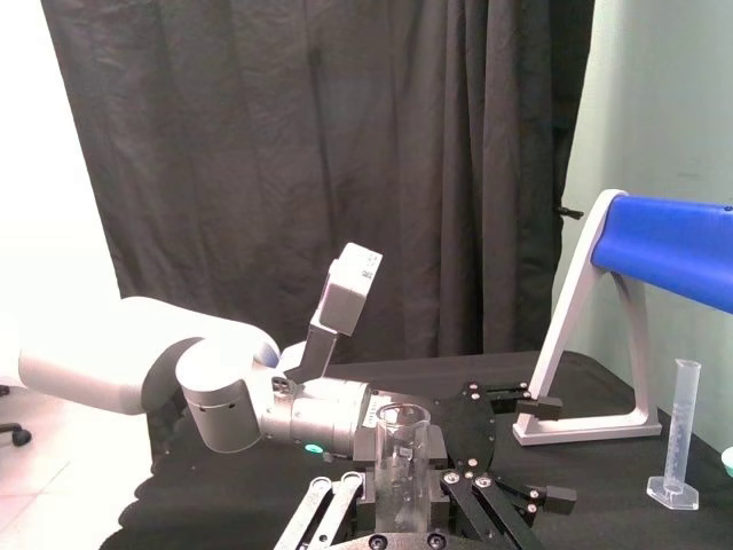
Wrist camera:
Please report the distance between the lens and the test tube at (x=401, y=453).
14.4 centimetres

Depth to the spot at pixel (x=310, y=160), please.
114.4 centimetres

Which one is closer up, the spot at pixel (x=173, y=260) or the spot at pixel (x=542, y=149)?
The spot at pixel (x=542, y=149)

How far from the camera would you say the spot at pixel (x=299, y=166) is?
115.1 centimetres

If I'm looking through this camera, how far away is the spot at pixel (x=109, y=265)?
136.4 centimetres

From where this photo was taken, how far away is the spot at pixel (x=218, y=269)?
124.5 centimetres

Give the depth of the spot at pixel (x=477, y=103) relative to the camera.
88.2 centimetres

